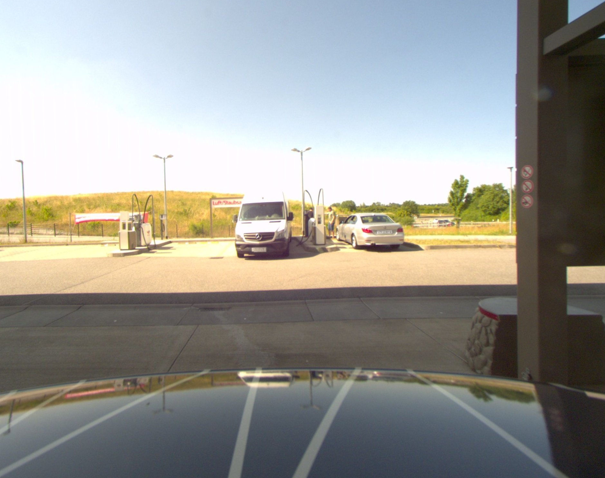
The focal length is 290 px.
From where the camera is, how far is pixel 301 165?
17209 millimetres

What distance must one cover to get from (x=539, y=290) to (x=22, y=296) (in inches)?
343

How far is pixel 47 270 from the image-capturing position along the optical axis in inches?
349

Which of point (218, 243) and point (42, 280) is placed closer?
point (42, 280)

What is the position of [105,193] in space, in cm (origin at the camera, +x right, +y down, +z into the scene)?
(-3912, -900, 5278)

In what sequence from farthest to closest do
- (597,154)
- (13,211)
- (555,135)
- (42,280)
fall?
(13,211), (42,280), (597,154), (555,135)

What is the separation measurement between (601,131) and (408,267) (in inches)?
279

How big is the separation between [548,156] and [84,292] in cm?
802

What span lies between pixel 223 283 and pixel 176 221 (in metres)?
33.5

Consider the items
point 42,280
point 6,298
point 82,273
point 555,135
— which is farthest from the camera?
point 82,273

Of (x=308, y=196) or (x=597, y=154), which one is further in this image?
(x=308, y=196)

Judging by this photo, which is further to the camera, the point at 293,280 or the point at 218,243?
the point at 218,243

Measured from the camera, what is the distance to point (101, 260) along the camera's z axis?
1079cm

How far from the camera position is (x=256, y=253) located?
994 centimetres

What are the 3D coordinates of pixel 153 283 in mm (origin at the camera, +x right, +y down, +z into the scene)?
(-3908, 1166, 7224)

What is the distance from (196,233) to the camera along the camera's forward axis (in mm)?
34645

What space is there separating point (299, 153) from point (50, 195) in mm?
53158

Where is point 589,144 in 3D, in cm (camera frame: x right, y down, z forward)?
(210, -71, 250)

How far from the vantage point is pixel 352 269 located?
892cm

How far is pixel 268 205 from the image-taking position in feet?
37.0

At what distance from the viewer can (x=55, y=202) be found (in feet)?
130

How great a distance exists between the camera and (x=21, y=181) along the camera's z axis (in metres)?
15.1

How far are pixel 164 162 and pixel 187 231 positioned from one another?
2020 cm
